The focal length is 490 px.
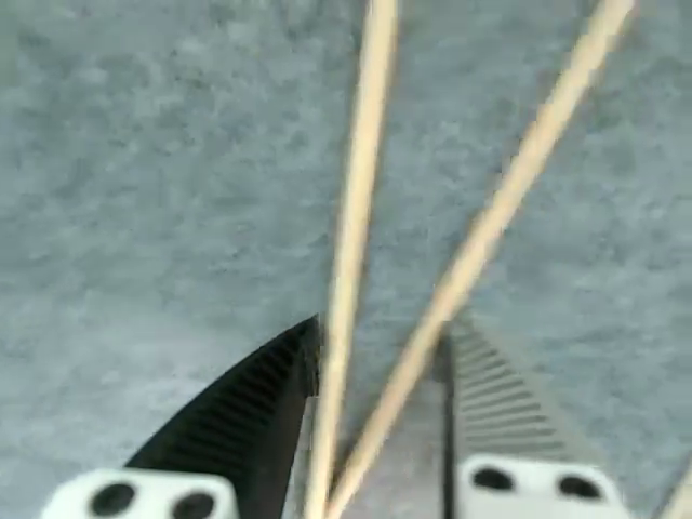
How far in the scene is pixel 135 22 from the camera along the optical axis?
4.00 inches

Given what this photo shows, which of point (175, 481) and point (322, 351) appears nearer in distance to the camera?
point (175, 481)

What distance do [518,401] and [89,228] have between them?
10.3 cm

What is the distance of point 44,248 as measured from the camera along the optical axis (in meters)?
0.12

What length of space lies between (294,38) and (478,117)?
43 mm

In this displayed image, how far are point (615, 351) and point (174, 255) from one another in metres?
0.12

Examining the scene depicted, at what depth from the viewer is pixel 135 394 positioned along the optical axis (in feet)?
0.45

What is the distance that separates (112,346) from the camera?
131mm

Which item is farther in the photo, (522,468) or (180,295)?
(180,295)

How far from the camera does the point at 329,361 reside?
0.13 meters

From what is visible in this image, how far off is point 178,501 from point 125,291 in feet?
0.22

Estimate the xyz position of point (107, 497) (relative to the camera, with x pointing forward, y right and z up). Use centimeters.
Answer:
(7.3, -3.4, -3.6)

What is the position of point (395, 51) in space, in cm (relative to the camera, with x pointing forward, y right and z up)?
(10.4, 1.2, 4.3)

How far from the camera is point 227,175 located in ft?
0.37

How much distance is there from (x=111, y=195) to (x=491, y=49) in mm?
91

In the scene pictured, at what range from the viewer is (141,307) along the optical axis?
4.99 inches

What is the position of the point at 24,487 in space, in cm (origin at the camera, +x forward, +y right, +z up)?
(15.1, -9.6, -7.2)

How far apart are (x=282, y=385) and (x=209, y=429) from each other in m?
0.02

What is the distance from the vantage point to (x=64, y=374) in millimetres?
135

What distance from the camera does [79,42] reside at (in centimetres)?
10.3

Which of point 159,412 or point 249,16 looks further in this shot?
point 159,412
